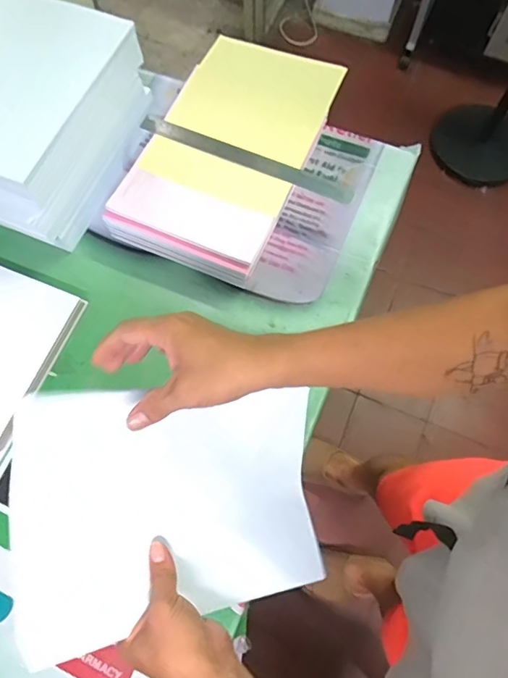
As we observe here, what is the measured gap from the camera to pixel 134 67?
0.651 metres

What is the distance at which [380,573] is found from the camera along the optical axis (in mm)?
1123

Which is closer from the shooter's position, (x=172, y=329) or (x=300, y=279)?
(x=172, y=329)

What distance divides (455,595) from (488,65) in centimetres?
189.6

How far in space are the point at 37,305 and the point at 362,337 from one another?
0.468 metres

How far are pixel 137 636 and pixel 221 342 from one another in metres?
0.260

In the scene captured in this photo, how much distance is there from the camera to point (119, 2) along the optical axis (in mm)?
1814

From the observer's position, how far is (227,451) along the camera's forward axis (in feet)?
1.695

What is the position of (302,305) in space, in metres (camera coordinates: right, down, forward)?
(0.066, -0.046, 0.652)

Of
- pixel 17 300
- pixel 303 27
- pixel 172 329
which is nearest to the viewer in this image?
pixel 172 329

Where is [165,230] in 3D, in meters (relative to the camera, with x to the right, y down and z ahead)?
(-0.117, -0.143, 0.625)

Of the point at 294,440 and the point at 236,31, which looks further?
the point at 236,31

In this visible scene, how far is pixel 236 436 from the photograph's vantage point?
1.715ft

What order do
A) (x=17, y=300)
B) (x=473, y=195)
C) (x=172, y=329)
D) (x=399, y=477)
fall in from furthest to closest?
(x=473, y=195)
(x=399, y=477)
(x=17, y=300)
(x=172, y=329)

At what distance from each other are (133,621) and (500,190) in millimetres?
1631

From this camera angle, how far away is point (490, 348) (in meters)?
0.332

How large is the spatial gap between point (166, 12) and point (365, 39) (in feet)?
2.501

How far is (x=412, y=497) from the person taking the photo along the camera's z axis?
635 millimetres

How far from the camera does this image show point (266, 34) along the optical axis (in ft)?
5.774

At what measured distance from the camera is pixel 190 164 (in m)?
0.677

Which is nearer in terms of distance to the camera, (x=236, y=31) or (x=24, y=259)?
(x=24, y=259)

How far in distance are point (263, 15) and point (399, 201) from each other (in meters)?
1.399

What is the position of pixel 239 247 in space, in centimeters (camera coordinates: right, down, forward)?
(-1.9, -11.8, 61.0)
